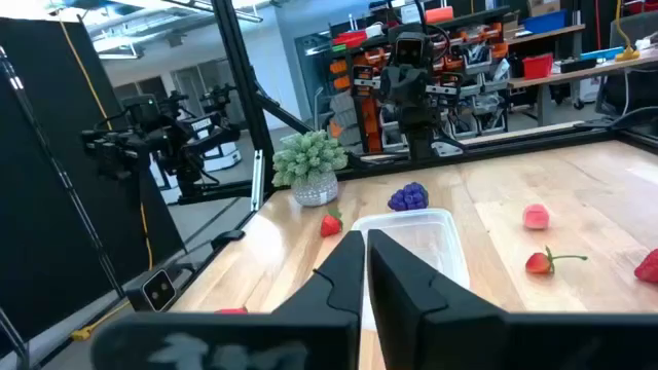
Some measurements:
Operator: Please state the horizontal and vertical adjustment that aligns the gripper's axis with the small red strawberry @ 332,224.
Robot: 0.6 cm to the left / 18.3 cm down
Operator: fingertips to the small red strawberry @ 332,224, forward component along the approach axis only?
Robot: 37.4 cm
